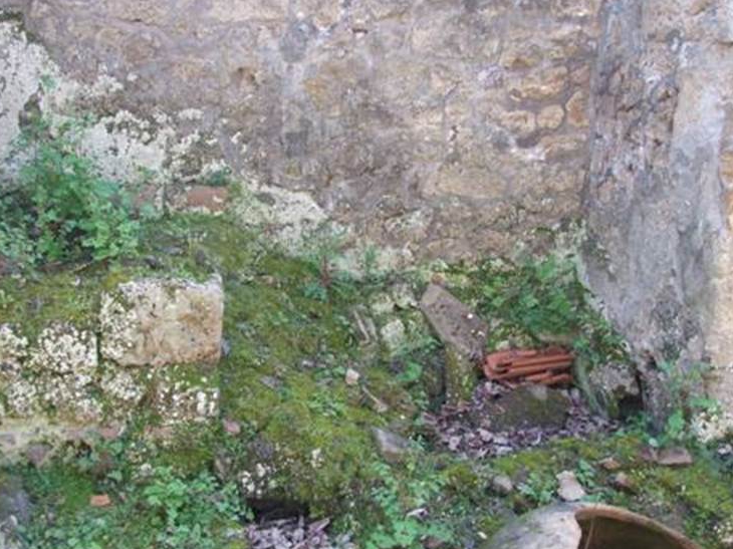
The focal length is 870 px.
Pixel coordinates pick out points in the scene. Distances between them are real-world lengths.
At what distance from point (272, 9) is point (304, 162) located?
76 cm

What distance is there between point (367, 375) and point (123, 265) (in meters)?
1.29

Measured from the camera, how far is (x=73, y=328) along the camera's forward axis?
3.36 metres

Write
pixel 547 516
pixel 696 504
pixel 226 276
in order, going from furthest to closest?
pixel 226 276 → pixel 696 504 → pixel 547 516

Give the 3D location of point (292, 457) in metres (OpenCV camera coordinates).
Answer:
(-0.30, 0.75, 3.52)

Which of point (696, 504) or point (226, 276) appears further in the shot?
point (226, 276)

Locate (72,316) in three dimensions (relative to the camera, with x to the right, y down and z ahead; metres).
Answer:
(-1.15, 0.16, 3.35)

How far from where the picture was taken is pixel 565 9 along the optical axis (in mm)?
4501

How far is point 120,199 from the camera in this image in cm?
395

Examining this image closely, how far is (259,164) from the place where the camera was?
4452 millimetres

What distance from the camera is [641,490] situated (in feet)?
11.9

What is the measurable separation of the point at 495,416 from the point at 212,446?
149 cm

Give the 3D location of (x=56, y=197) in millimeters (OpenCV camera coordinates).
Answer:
(-1330, -332, 3688)

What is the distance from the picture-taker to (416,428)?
398 cm

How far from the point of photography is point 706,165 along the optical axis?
3.70 metres

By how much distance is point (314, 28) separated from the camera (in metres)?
4.36

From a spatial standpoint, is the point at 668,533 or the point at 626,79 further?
the point at 626,79

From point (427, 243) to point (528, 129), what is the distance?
79cm

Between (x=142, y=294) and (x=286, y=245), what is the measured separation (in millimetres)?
1228

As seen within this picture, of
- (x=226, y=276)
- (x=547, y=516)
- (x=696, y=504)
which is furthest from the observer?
(x=226, y=276)

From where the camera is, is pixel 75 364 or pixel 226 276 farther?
pixel 226 276

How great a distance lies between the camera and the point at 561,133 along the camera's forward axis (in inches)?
184

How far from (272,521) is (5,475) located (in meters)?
1.07
